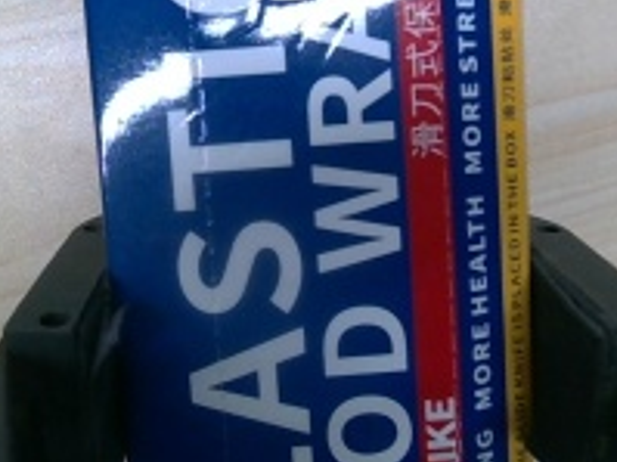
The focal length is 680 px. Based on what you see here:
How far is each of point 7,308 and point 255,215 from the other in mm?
72

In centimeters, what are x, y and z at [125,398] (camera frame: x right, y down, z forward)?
(-2.3, 2.1, 8.2)

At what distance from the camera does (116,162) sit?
0.078m

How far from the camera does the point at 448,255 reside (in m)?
0.083

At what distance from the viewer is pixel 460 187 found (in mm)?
83

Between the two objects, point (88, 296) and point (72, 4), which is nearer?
point (88, 296)

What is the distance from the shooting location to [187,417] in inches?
3.23

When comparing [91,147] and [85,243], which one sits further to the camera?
[91,147]

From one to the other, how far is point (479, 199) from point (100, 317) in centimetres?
4.8

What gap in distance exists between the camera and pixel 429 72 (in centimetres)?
8.0

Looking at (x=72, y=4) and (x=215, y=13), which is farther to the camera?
(x=72, y=4)

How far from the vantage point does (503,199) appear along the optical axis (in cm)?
8.4

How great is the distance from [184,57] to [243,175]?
0.050ft

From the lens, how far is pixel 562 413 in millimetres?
83

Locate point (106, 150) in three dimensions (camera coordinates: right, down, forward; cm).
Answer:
(-2.4, -1.0, 7.8)

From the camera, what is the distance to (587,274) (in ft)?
0.282

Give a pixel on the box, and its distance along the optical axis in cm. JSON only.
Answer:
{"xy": [292, 79], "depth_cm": 7.8}
